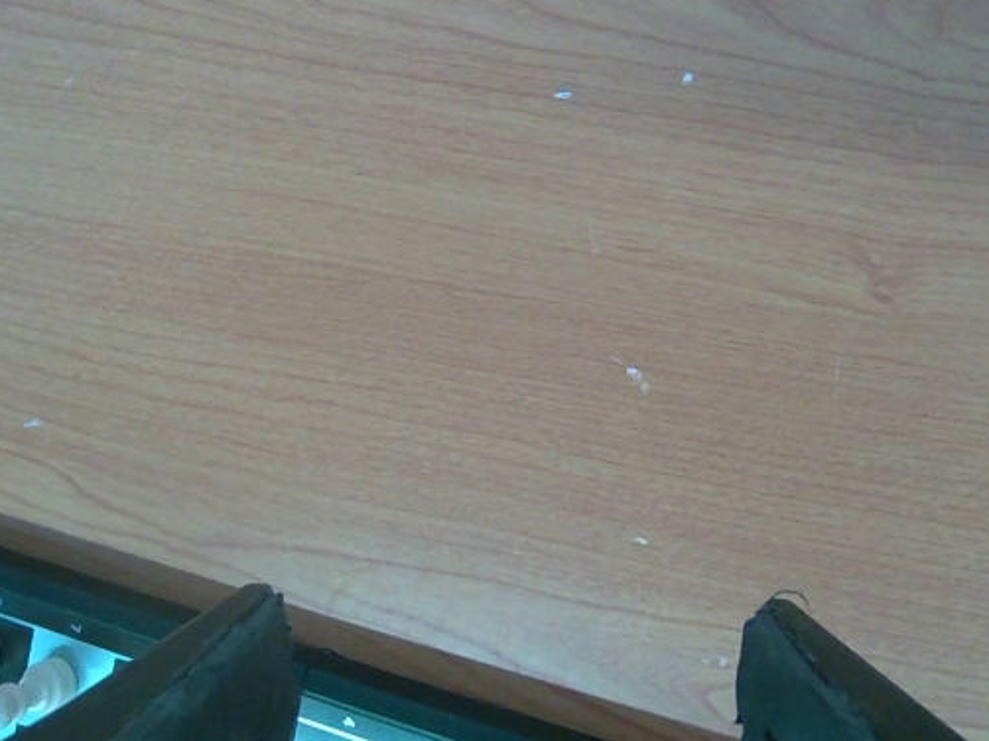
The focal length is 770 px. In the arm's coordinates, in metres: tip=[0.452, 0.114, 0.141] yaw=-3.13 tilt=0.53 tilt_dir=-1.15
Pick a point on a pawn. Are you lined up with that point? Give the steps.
Pawn: pixel (46, 688)
Spot straight below the gripper: (627, 499)
Gap right in the image ≈ -0.174 m
Gap up in the image ≈ -0.062 m
Image right, in the arm's axes = (cos(yaw), sin(yaw)) = (cos(-3.13), sin(-3.13)) = (-1.000, -0.012)
Image up, in the arm's axes = (-sin(yaw), cos(yaw)) = (0.012, -1.000)
Move = gap right × image right + gap up × image up = -0.174 × (-1.000, -0.012) + (-0.062) × (0.012, -1.000) = (0.173, 0.064) m
Target = tip + move = (0.452, 0.114) + (0.173, 0.064) = (0.625, 0.178) m
Distance to move = √(0.173² + 0.064²) = 0.184 m
Lined up (within 0.02 m)? 0.184 ≥ 0.02, so no
